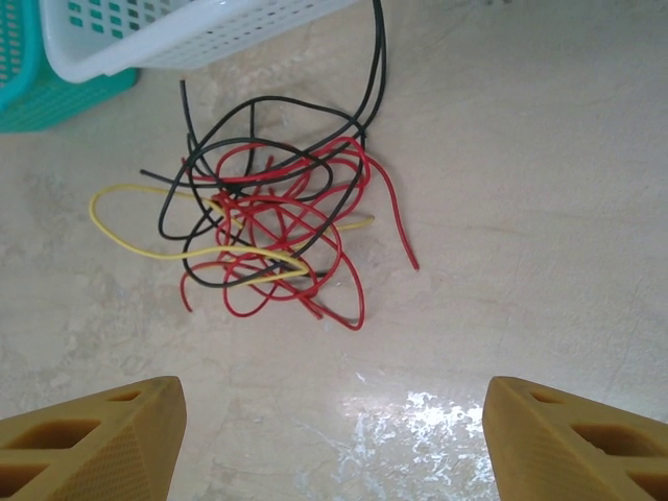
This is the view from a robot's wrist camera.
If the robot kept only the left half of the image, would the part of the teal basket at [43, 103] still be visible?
Yes

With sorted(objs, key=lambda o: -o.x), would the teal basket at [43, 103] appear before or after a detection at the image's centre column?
After

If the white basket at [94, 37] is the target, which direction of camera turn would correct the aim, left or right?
Left

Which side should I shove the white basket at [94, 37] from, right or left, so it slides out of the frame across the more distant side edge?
Left

